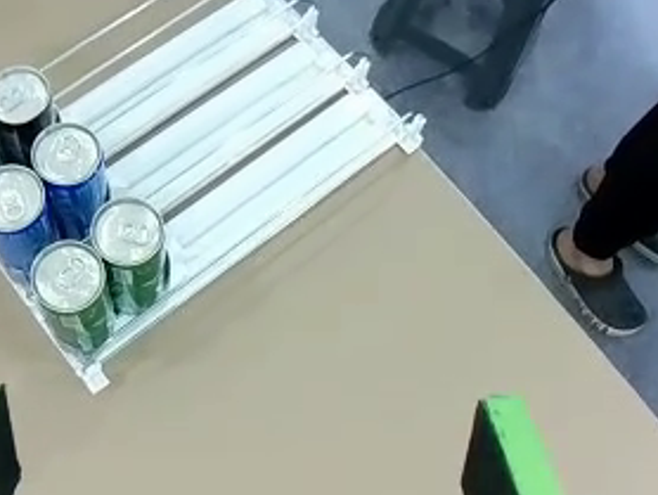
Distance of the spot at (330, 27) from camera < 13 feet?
yes
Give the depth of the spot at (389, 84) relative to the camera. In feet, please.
about 6.2 feet
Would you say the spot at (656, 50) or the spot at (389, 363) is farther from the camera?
the spot at (656, 50)
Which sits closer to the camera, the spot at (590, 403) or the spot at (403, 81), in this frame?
the spot at (590, 403)
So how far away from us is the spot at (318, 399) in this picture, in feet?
about 2.3 feet
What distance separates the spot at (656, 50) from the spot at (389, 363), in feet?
about 5.4 feet
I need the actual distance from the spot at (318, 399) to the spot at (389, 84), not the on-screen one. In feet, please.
about 4.2 feet
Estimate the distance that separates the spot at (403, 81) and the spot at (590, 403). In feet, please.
about 4.1 feet
